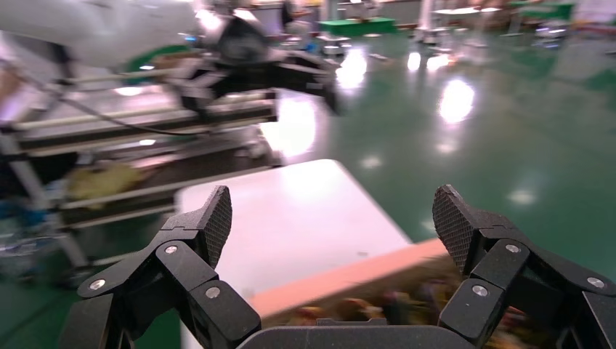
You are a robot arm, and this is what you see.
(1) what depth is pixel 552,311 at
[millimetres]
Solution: 93 mm
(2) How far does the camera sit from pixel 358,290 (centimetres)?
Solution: 44.5 cm
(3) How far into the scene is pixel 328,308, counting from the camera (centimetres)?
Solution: 43.0 cm
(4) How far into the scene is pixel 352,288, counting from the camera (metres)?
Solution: 0.442 m
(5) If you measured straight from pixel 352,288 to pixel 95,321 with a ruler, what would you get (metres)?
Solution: 0.402 m
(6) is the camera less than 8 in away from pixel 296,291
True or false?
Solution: false
